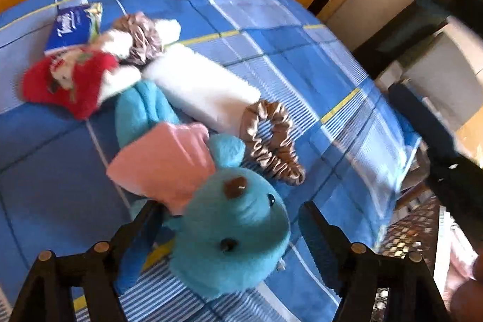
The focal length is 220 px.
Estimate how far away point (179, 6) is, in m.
0.244
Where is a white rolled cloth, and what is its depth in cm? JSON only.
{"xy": [203, 89], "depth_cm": 17.7}
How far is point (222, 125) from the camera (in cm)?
17.1
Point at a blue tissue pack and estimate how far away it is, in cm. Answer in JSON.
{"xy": [72, 28], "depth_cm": 13.9}
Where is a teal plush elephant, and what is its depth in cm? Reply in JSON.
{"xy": [231, 236], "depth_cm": 9.4}
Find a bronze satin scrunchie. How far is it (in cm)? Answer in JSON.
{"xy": [273, 145], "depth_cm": 18.2}
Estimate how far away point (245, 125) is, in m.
0.166
